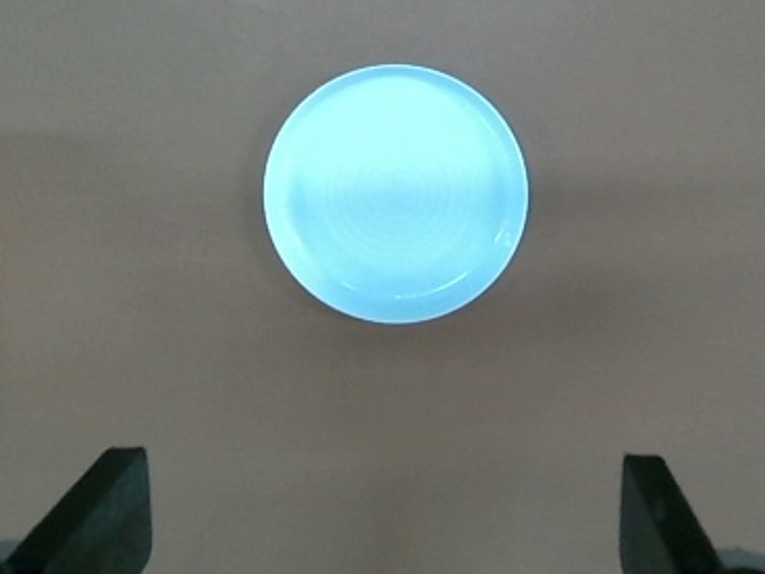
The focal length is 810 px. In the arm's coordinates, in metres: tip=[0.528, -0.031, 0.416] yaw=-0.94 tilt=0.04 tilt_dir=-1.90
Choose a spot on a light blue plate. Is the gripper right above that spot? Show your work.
Light blue plate: pixel (396, 177)
Where the gripper would land: (412, 178)
Gap right in the picture ≈ -0.012 m
Gap up in the picture ≈ 0.001 m
Picture right, in the arm's axes = (cos(yaw), sin(yaw)) = (cos(-0.94), sin(-0.94)) = (0.590, -0.808)
Picture up, in the arm's axes = (-sin(yaw), cos(yaw)) = (0.808, 0.590)
Move = gap right * picture right + gap up * picture up = -0.012 * (0.590, -0.808) + 0.001 * (0.808, 0.590) = (-0.006, 0.010) m
Target = tip + move = (0.528, -0.031) + (-0.006, 0.010) = (0.522, -0.021) m
Distance to move = sqrt((-0.006)^2 + 0.010^2) = 0.012 m
Lined up (within 0.02 m)? 0.012 < 0.02, so yes
